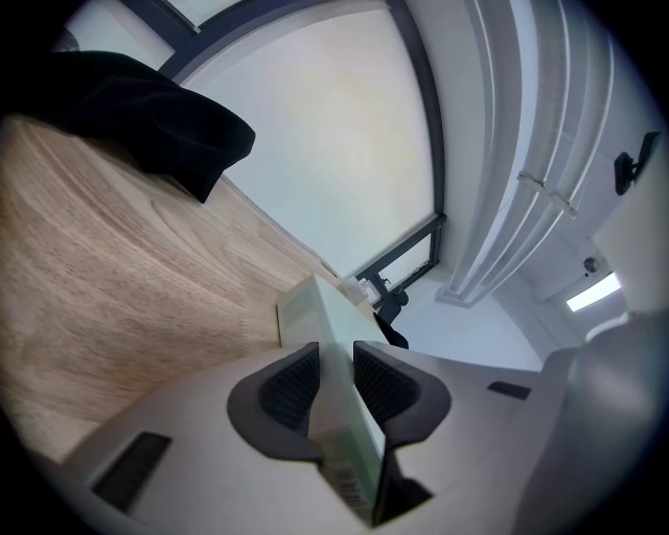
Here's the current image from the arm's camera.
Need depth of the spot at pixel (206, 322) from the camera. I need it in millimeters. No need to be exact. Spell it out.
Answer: eighty-seven millimetres
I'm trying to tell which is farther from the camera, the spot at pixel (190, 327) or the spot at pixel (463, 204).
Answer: the spot at pixel (463, 204)
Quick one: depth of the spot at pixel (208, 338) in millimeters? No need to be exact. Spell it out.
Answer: eighty-one millimetres
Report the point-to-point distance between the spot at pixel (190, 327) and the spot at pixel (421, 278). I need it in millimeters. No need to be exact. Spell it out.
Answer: two thousand two hundred eighty-one millimetres
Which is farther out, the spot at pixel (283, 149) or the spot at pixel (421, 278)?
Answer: the spot at pixel (421, 278)
